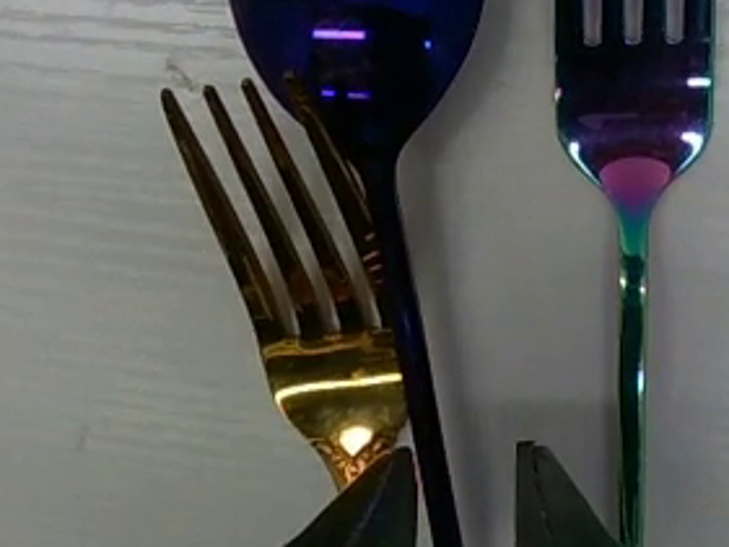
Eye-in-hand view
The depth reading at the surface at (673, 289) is 15.8cm.
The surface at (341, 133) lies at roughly 15.4cm from the camera.
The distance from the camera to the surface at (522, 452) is 13.9cm.
